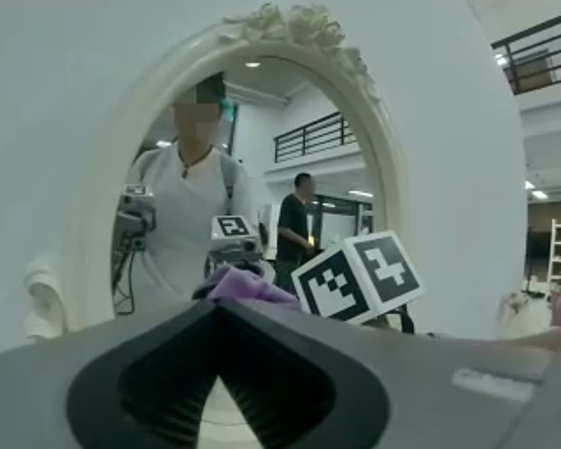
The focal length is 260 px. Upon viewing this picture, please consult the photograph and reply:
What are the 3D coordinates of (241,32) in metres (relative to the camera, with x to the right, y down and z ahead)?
(-0.040, -0.253, 0.293)

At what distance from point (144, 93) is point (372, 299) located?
0.961ft

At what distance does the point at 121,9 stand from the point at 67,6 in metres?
0.070

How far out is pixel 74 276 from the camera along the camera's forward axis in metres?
0.223

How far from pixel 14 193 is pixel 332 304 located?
32.0 centimetres

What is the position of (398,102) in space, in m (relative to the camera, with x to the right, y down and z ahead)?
(0.248, -0.231, 0.501)

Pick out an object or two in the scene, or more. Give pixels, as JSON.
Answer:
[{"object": "mirror", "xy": [242, 158]}]

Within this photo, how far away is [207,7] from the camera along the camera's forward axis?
0.895ft

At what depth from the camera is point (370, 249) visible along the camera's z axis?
0.228 metres

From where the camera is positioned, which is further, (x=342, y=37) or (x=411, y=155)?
(x=411, y=155)

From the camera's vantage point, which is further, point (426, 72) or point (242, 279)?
point (426, 72)

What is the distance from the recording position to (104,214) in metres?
0.245

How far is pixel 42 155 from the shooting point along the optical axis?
7.66 inches

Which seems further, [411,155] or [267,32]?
[411,155]

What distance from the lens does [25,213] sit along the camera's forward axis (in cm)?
19.1

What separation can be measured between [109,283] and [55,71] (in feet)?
0.828

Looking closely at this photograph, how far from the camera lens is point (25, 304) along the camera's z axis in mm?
198

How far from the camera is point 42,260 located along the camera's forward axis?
205 mm
